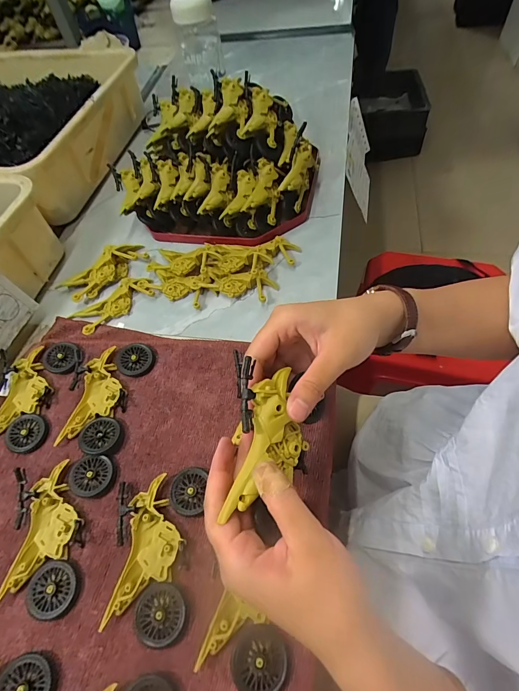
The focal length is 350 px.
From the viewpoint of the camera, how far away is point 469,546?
0.896ft

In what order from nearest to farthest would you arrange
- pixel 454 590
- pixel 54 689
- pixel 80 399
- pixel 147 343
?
1. pixel 54 689
2. pixel 454 590
3. pixel 80 399
4. pixel 147 343

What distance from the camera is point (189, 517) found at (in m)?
0.29

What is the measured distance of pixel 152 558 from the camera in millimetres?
271

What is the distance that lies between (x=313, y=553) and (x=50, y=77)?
31.33 inches

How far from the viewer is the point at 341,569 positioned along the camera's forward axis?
182 mm

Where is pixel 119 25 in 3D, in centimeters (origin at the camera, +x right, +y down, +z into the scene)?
(-29.7, -68.1, 75.0)

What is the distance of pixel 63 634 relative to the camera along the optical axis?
25.6 cm

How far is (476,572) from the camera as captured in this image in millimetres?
265

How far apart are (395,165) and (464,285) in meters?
1.78

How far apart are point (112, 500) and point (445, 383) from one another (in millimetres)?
466

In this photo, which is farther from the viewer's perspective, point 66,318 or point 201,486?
point 66,318

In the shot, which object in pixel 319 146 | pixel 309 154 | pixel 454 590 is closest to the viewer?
pixel 454 590

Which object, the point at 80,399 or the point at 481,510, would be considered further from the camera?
the point at 80,399

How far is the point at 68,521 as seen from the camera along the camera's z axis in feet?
0.96

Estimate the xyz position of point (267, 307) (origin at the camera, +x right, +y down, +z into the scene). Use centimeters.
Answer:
(1.0, -4.3, 40.2)

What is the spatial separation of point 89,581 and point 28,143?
0.63 m

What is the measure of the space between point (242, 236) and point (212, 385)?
8.11 inches

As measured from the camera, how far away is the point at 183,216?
474 millimetres

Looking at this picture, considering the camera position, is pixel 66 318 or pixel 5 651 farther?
pixel 66 318

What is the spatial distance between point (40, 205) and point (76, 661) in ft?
1.63

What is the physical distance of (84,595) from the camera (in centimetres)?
26.8

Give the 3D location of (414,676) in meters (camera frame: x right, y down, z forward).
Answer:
(0.080, 0.172, 0.182)
